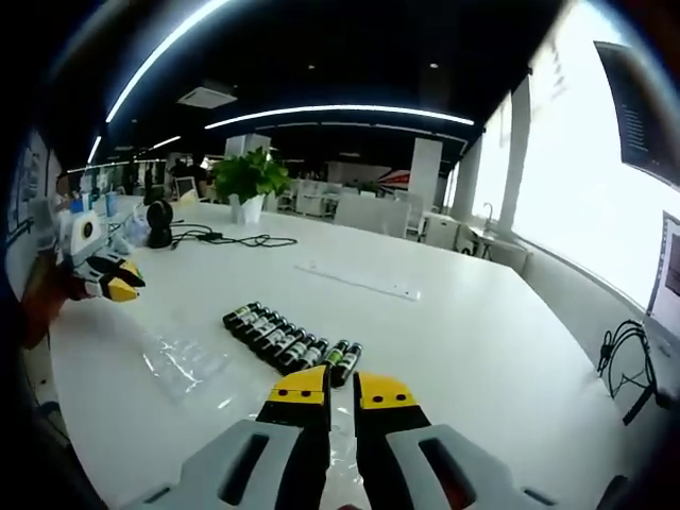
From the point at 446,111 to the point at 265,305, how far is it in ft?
14.16

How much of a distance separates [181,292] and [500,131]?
3.74 m

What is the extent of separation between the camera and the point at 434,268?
2.250 ft

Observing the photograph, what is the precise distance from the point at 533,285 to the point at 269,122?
6.18 m

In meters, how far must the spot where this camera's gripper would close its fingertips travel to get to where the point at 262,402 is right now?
0.14

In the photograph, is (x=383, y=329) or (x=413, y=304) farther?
(x=413, y=304)

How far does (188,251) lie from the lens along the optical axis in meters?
0.52

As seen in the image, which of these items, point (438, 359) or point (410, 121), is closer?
point (438, 359)

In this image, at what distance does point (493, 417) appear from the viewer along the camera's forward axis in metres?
0.17

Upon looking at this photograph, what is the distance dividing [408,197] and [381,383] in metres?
3.40

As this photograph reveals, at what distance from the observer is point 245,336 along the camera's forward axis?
259 mm

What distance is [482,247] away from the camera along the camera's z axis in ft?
5.10

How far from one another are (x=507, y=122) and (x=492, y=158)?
0.74 meters

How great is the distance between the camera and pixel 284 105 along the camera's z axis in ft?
12.30

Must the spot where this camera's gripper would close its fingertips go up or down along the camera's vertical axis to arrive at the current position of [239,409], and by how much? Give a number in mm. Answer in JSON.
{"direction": "down", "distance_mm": 89}

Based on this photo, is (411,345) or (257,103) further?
(257,103)

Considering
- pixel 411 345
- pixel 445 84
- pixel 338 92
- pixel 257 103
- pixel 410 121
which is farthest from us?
pixel 410 121

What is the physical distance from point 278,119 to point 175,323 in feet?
19.19

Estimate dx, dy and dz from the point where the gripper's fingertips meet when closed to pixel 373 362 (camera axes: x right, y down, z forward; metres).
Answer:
(0.020, 0.074, 0.140)

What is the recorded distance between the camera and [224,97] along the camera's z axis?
8.767ft

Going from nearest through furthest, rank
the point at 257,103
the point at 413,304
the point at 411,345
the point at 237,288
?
the point at 411,345
the point at 237,288
the point at 413,304
the point at 257,103

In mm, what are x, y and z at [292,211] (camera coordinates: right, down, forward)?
(-1249, -1113, 4809)

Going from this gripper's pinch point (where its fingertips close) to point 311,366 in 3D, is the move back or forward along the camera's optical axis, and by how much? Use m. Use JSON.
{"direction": "forward", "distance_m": 0.107}

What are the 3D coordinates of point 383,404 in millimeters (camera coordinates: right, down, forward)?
(13, 56, 75)

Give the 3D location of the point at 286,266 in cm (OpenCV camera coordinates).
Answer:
(-15.2, 1.0, 53.3)

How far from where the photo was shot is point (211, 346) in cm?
23.7

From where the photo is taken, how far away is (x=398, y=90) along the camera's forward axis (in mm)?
2798
